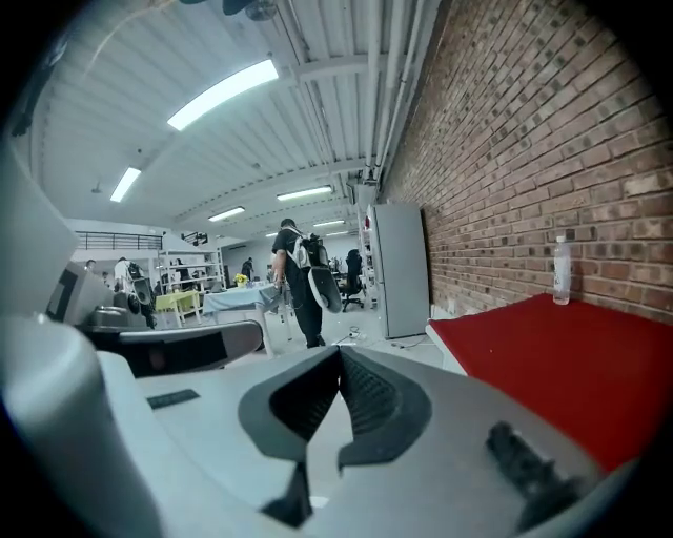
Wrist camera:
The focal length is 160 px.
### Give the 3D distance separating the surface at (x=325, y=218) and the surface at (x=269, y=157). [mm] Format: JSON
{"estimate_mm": 2208}

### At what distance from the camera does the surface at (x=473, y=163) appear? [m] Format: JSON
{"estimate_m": 0.690}

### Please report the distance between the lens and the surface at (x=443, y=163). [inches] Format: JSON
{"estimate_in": 39.6}

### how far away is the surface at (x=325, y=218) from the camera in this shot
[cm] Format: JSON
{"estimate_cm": 428.2}

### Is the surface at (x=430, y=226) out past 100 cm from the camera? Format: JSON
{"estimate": true}

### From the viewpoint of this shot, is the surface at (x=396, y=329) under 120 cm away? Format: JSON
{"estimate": false}

